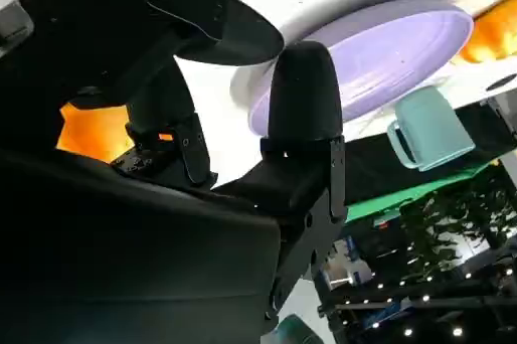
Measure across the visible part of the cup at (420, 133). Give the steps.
Actual size ≈ 9.4 cm
Edge pixels: (394, 150), (455, 112)
Size in pixels = sqrt((455 - 394)^2 + (150 - 112)^2) = 72 px
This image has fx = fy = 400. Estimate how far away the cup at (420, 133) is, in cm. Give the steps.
Depth = focal length * actual size / size in pixels = 400 * 9.4 / 72 = 52.2 cm
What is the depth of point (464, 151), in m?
0.49
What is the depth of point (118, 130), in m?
0.23
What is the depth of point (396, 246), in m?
3.81
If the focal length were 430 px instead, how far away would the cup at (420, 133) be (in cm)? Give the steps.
Depth = focal length * actual size / size in pixels = 430 * 9.4 / 72 = 56.1 cm
